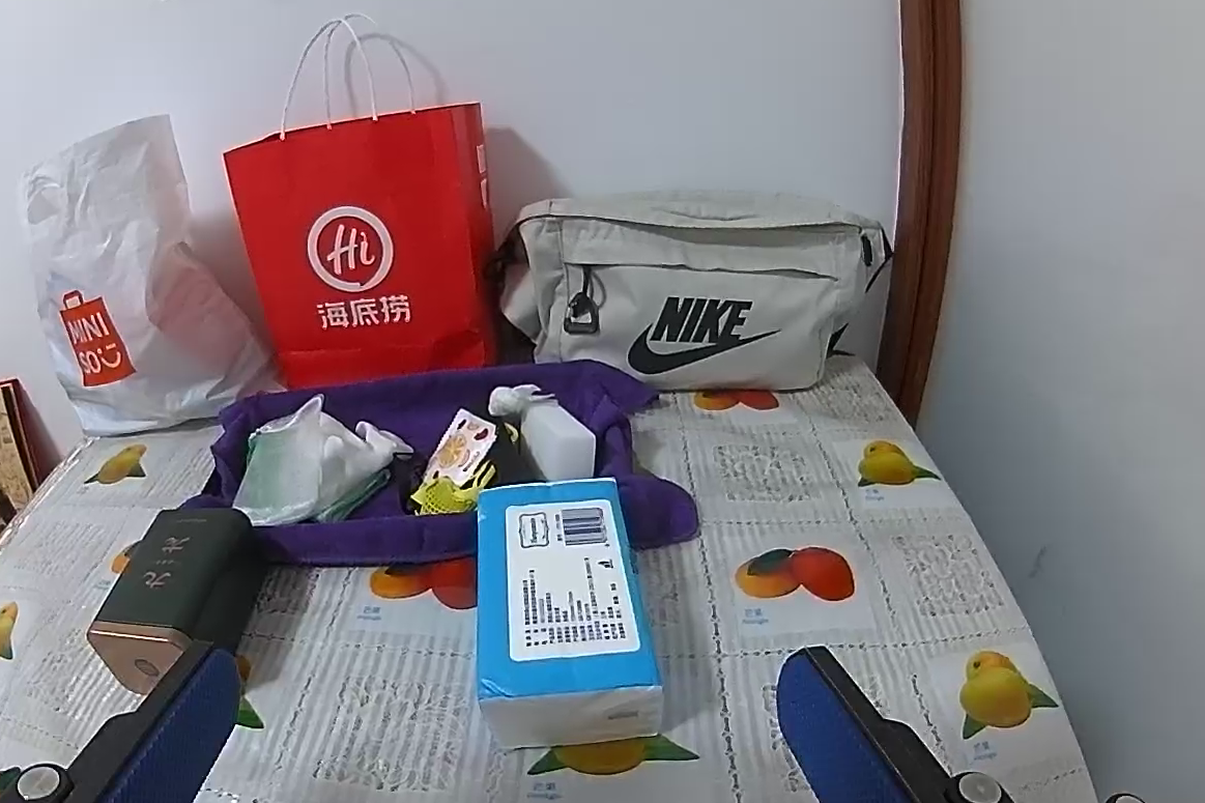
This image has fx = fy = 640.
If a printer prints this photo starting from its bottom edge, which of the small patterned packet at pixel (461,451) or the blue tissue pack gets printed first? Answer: the blue tissue pack
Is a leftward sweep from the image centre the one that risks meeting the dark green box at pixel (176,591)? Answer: yes
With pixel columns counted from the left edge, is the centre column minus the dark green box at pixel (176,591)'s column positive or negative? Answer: positive
